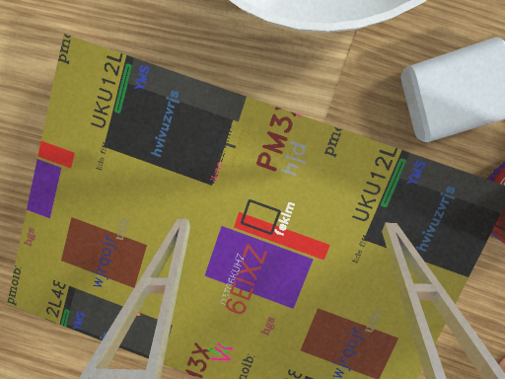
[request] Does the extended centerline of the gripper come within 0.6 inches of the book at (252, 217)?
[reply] Nope.
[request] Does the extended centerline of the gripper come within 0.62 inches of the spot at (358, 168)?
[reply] Nope.
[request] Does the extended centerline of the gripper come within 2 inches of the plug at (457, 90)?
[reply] Nope.
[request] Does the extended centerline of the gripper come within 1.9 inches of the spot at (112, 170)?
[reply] Nope.
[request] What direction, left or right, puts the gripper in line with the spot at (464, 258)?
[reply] right
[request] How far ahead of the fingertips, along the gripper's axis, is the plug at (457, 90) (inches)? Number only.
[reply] 3
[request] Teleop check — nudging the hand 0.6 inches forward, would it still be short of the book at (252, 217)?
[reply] Yep.
